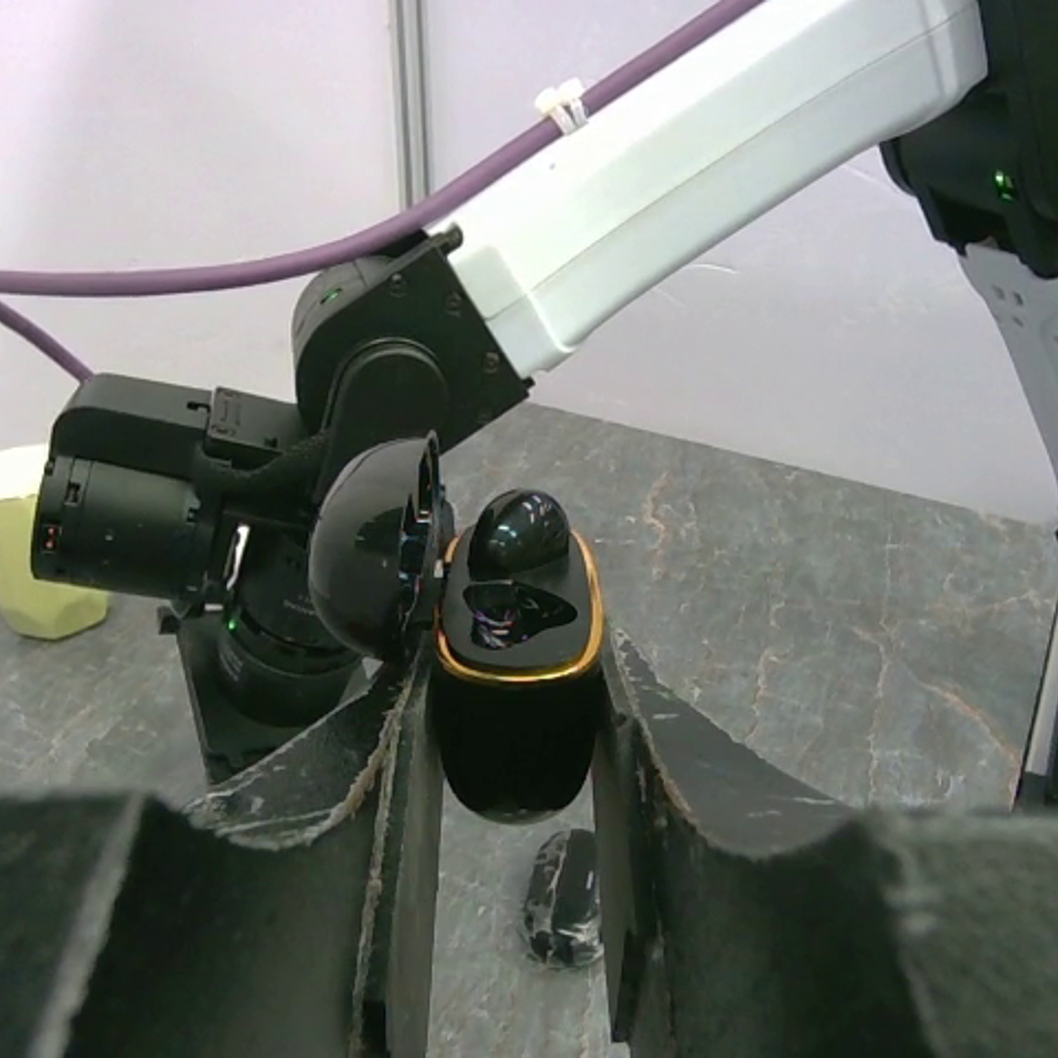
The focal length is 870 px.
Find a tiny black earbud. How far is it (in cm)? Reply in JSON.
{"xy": [523, 527], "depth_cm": 13.0}
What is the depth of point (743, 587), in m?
0.642
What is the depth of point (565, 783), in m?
0.118
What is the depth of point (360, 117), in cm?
90.1
